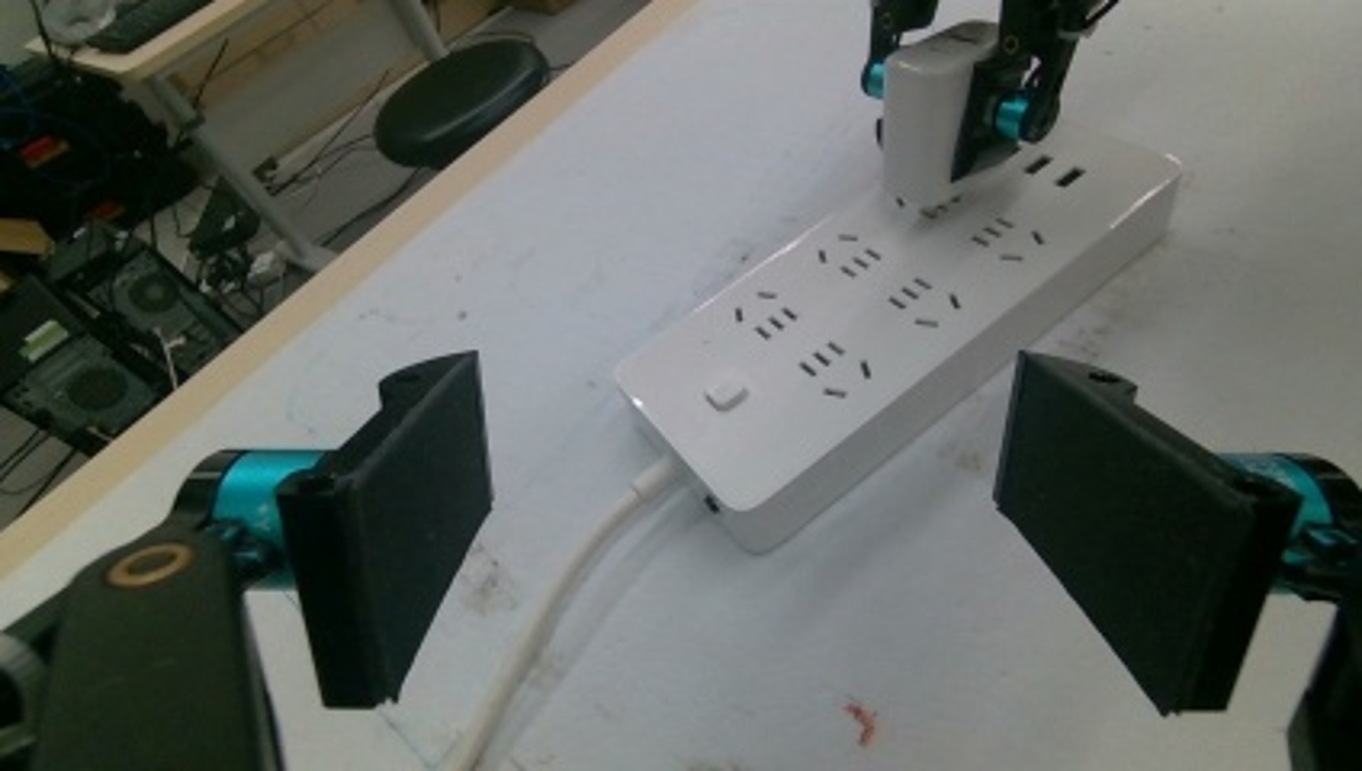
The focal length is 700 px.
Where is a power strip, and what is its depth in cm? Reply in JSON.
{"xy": [820, 361], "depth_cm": 24.3}
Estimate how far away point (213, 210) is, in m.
1.902
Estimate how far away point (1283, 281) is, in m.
0.247
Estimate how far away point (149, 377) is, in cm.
125.8
